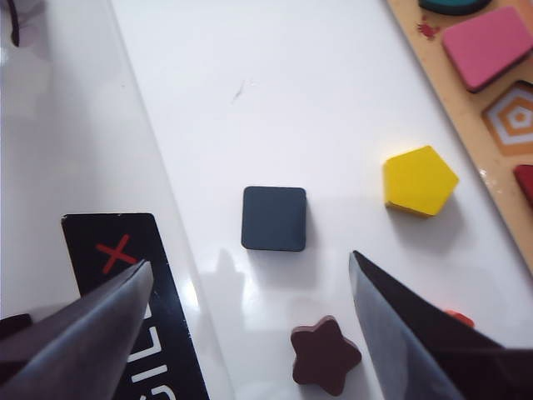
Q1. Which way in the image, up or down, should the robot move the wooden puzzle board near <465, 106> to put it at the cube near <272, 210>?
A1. down

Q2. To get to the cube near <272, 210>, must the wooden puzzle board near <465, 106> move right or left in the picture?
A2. left

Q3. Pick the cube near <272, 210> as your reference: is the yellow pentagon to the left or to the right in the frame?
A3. right

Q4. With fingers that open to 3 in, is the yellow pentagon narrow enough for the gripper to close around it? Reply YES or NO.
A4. YES

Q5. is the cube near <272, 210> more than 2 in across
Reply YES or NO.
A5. NO

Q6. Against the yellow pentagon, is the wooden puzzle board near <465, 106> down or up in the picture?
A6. up

